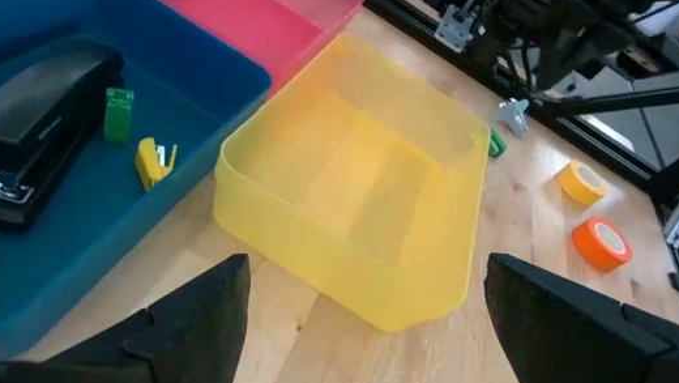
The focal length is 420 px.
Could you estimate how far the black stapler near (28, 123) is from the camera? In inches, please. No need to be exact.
8 in

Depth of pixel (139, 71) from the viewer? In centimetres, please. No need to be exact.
36 cm

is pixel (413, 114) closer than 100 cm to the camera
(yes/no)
yes

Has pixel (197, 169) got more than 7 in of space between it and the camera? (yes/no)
yes

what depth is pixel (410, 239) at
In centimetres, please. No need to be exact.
39 cm

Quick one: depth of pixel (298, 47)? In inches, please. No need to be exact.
20 in

